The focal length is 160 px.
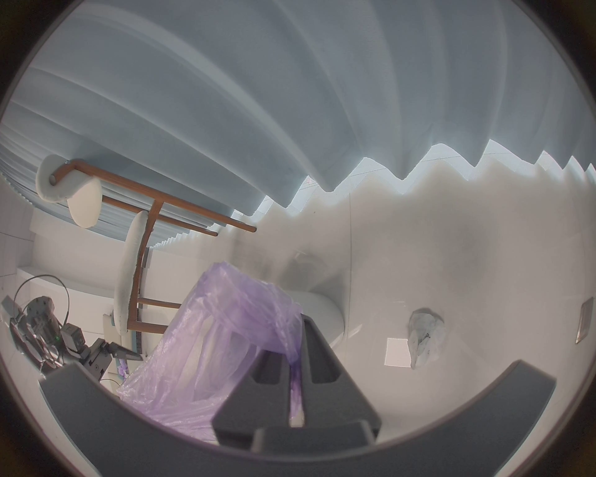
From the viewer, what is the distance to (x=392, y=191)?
40.5 centimetres

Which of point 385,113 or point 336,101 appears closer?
point 385,113

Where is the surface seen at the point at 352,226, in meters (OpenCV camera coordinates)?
(0.160, -0.034, 0.449)

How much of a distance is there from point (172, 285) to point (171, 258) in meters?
0.331

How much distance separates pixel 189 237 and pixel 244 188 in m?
0.921

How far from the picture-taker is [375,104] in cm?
21.4

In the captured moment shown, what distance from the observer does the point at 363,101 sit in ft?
0.749

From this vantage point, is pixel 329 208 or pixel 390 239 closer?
pixel 390 239

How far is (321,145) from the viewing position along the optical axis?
0.334m

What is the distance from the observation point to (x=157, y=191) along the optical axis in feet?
1.224

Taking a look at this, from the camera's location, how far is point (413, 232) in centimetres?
34.8

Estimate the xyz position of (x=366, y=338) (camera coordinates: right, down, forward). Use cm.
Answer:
(17.2, 24.9, 34.2)

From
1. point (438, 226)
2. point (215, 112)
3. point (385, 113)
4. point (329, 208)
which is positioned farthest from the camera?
point (329, 208)

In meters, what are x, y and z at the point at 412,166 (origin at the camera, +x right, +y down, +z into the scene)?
(0.291, -0.181, 0.333)

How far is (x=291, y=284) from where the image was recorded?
20.07 inches

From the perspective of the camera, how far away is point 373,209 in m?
0.425

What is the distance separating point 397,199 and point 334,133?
0.241 m

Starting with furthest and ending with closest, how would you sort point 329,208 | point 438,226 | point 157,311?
point 157,311, point 329,208, point 438,226

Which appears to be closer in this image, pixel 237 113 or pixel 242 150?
pixel 237 113

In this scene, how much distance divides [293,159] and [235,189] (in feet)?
0.821

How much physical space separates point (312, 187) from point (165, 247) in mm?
2045

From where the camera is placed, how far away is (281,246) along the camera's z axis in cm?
57.7

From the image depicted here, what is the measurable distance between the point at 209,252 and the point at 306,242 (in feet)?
2.177
